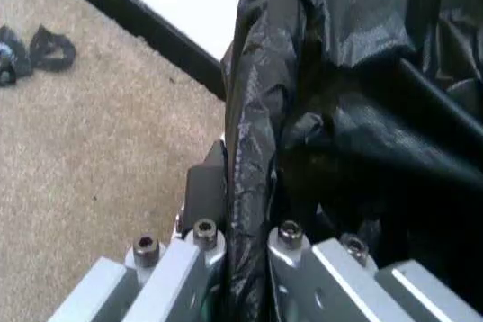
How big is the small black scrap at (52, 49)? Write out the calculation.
Physical span ≈ 5.5 cm
Edges: (44, 70), (59, 34)
Span in pixels = √((59 - 44)² + (70 - 34)²) = 39 px
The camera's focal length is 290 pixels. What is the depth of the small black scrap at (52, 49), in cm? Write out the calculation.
Depth = focal length · physical span / span in pixels = 290 · 5.5 / 39 = 40.9 cm
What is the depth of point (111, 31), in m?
0.497
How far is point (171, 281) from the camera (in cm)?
7.2
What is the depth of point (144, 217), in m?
0.394
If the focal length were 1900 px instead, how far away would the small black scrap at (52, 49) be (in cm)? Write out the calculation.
Depth = focal length · physical span / span in pixels = 1900 · 5.5 / 39 = 267.9 cm
